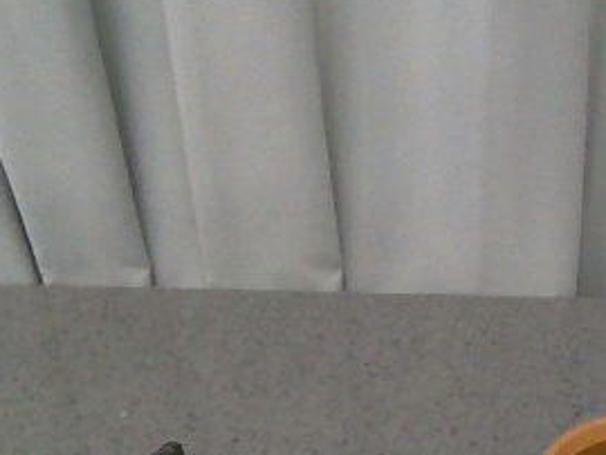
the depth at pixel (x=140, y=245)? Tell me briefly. Judging by eye, pixel (x=140, y=245) is 684 mm from the camera.
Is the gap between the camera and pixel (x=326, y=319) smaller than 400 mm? No
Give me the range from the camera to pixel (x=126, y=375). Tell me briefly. Pixel (x=126, y=375) appears at a camera distance of 592 mm.
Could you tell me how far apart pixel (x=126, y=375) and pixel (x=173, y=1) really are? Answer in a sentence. Measured point to point, pixel (x=126, y=375) and pixel (x=173, y=1) are 234 mm apart.
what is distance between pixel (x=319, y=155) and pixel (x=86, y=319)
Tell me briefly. The straight-line distance between pixel (x=319, y=155) and pixel (x=86, y=319) is 200 mm.
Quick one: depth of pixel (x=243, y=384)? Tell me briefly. Pixel (x=243, y=384) sits 571 mm from the camera.
